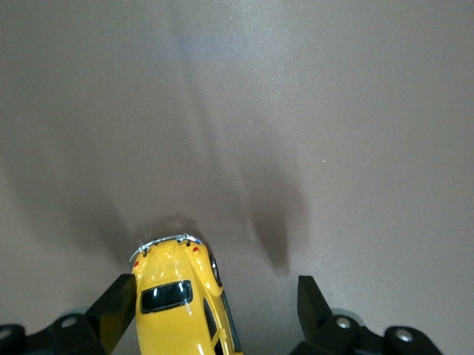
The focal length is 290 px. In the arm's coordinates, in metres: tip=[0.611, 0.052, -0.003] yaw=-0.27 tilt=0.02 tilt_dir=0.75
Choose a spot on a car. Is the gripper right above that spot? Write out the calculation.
Car: pixel (174, 296)
Spot straight below the gripper: (219, 282)
Gap right in the image: about -0.020 m
Gap up in the image: about 0.007 m (measured in the arm's xy plane; from this camera angle, the point appears below the landing spot)
Image right, in the arm's axes = (cos(yaw), sin(yaw)) = (cos(-0.27), sin(-0.27)) = (0.964, -0.267)
Image up, in the arm's axes = (-sin(yaw), cos(yaw)) = (0.267, 0.964)
Move = gap right * image right + gap up * image up = -0.020 * (0.964, -0.267) + 0.007 * (0.267, 0.964) = (-0.017, 0.012) m
Target = tip + move = (0.611, 0.052) + (-0.017, 0.012) = (0.594, 0.064) m
Distance to move = sqrt((-0.017)^2 + 0.012^2) = 0.021 m
Lined up (within 0.02 m)? 0.021 >= 0.02, so no
